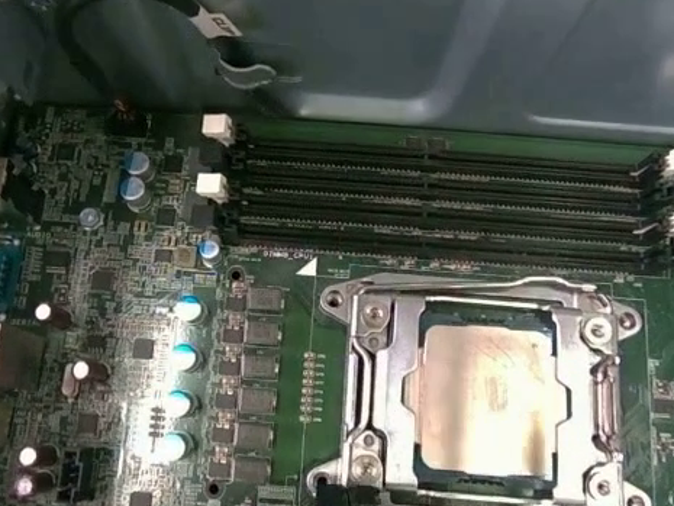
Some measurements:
Q: How far does the camera sit from the white tag at (218, 28) (centimetres)? Digits only.
A: 16.2
Q: Measure the surface at (508, 484) to the white tag at (218, 28), straight line. (in centimetres) Digits only.
A: 15.5
Q: Which lies at a shorter distance from the camera: the surface at (508, 484) or the surface at (300, 148)?
A: surface at (508, 484)
Q: How far away does the surface at (331, 103) sit from the point where this was shot (centimetres)? Digits only.
A: 20.0
Q: Farther one, the surface at (602, 22) or the surface at (358, 139)?
A: surface at (358, 139)
Q: distance camera the surface at (41, 255)
(in centimetres) Digits only.
A: 18.2
Q: What's the z-distance of the surface at (434, 202) from the camera (centimetres)? Digits only.
A: 19.3
Q: need distance the surface at (434, 202) to the surface at (331, 103)
(in centimetres) Digits only.
A: 4.9
